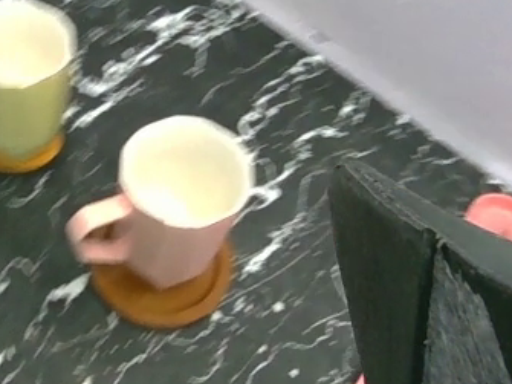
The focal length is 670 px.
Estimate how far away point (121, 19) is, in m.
0.675
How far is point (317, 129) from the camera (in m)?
0.624
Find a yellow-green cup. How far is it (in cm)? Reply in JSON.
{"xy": [14, 39], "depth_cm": 48.5}
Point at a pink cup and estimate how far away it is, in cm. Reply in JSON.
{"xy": [167, 219], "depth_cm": 39.5}
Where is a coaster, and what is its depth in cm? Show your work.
Pixel: (176, 306)
Edge pixels: (105, 302), (231, 279)
Size in pixels = √((231 - 105)² + (302 - 279)²) = 128 px
True size ≈ 9.5 cm
Distance from the camera = focal length · true size / size in pixels = 670 · 9.5 / 128 = 49.7 cm
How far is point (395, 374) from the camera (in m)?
0.108
